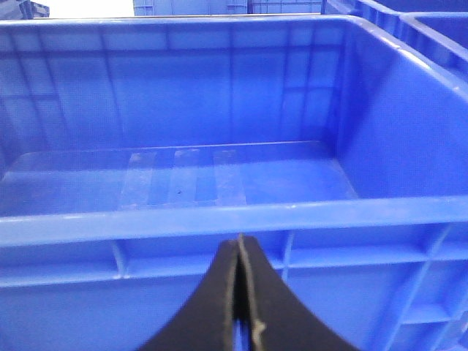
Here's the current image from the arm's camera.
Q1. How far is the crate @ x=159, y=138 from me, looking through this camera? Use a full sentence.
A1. The estimated depth of the crate @ x=159, y=138 from the camera is 0.451 m.

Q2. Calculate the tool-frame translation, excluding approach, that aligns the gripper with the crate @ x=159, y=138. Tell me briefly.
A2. Go 0.093 m left and 0.053 m down.

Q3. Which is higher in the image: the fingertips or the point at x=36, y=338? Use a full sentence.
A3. The fingertips are higher in the image.

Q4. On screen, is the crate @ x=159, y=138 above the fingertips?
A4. Yes.

